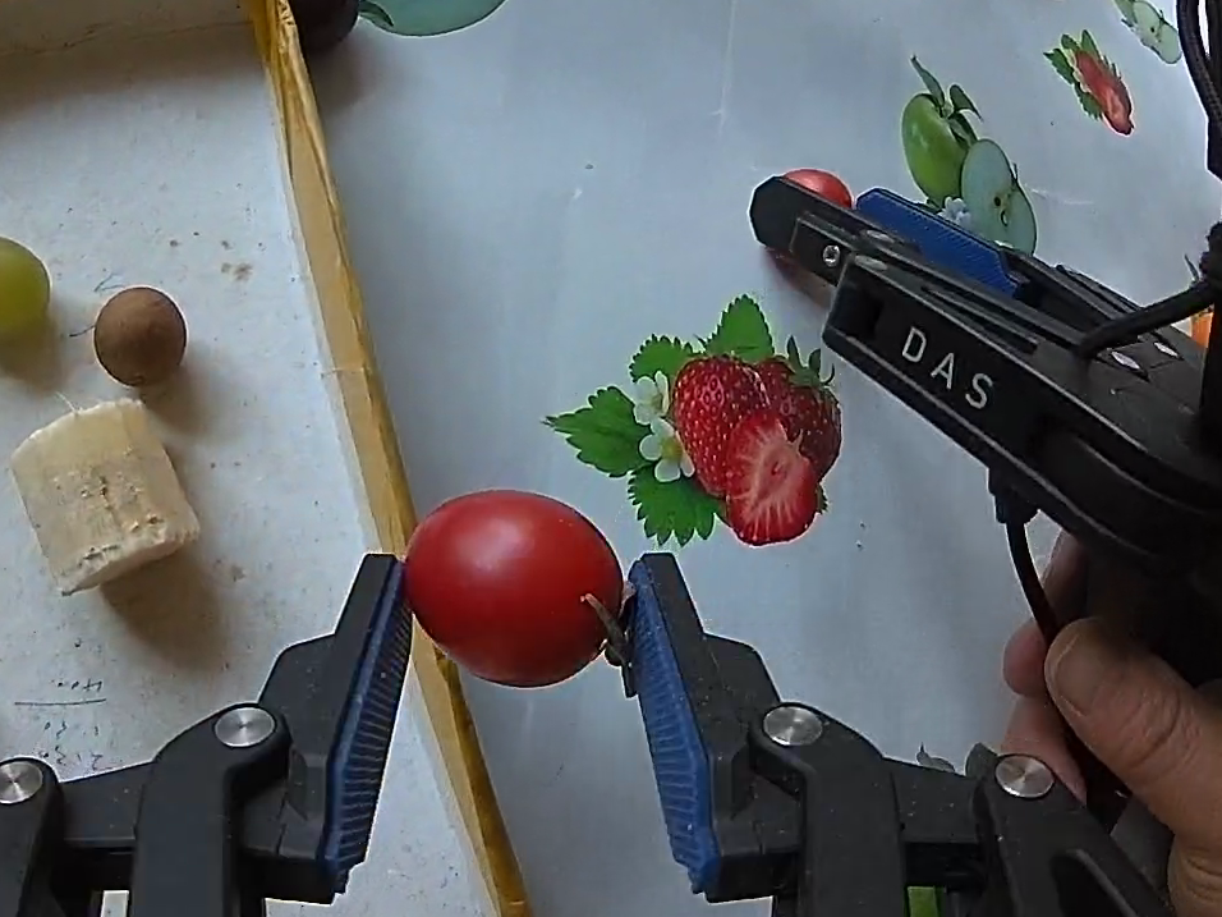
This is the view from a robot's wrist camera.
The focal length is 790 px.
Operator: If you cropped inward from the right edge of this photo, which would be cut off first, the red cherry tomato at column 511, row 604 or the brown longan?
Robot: The red cherry tomato
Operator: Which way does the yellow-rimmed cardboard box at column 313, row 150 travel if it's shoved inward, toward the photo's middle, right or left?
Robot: Right
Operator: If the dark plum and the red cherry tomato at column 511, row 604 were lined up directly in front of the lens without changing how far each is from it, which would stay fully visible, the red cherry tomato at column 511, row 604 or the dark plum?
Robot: The red cherry tomato
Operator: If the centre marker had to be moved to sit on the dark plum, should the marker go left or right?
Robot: Left
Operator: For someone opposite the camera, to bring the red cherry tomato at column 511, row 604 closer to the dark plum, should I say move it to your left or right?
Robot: Right
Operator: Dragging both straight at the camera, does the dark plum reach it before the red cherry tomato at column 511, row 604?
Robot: No
